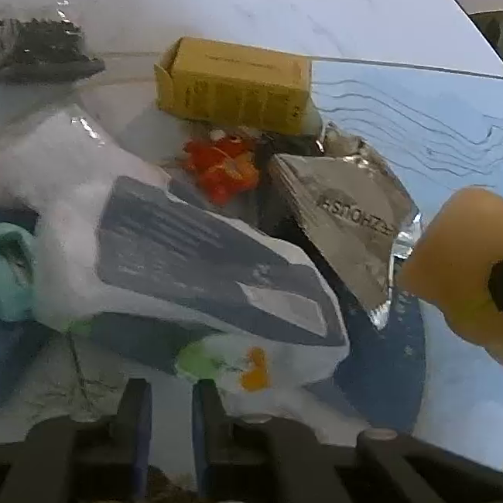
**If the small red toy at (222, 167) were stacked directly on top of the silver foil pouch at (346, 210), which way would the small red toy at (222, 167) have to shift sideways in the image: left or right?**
right

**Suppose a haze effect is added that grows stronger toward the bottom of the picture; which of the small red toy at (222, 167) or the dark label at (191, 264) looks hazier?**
the dark label

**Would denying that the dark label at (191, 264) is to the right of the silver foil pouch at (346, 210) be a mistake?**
no

